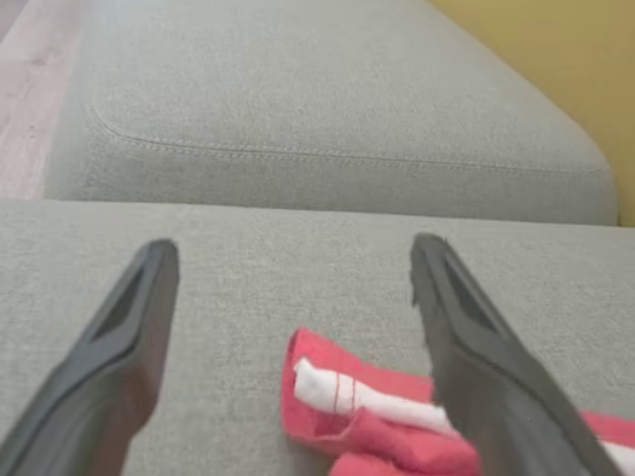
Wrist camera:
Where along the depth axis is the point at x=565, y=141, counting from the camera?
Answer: 60.6 cm
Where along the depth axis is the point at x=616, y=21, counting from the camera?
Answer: 68.0 cm
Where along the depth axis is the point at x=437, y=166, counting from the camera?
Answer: 53.3 cm
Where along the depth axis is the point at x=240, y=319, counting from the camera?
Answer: 26.0 cm
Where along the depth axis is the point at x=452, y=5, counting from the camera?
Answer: 103.8 cm
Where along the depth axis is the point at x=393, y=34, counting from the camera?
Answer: 70.2 cm
